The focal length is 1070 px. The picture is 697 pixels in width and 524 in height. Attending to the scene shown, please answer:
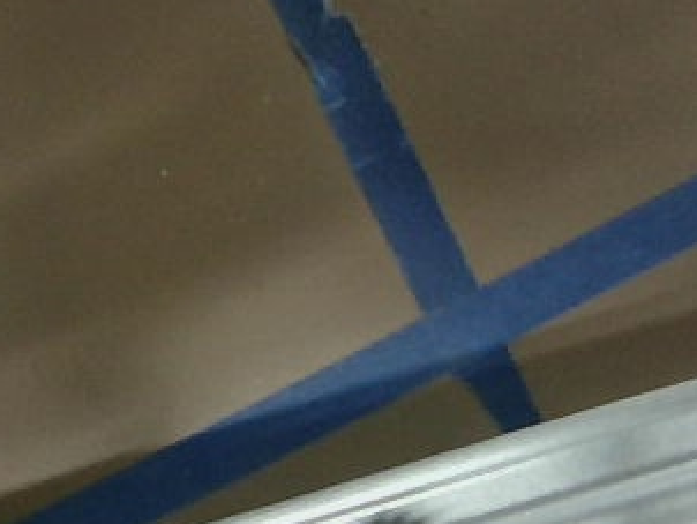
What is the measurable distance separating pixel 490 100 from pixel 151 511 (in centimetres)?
8.5

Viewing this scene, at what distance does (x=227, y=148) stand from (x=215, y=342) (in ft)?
0.101

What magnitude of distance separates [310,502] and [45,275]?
0.055 m

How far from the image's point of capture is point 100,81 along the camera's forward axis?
16.6 centimetres

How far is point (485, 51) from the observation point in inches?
6.63

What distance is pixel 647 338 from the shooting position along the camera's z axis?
0.573ft

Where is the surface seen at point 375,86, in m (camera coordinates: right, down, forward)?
(0.004, -0.027, 0.168)

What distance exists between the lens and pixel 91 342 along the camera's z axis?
17.0 cm

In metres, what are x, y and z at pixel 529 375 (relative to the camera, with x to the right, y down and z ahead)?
(0.029, 0.018, 0.174)

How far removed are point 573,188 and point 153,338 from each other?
0.233 feet

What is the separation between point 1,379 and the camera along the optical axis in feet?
0.557

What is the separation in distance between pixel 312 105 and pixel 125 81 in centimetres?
2.9

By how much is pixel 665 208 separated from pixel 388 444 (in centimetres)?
5.9

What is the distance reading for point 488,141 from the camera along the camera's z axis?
0.170 meters

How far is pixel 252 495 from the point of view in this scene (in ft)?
0.570

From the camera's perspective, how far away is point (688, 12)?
0.555 feet

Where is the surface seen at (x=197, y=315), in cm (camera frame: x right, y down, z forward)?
(-2.4, 0.8, 17.0)

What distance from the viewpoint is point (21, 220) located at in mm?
167
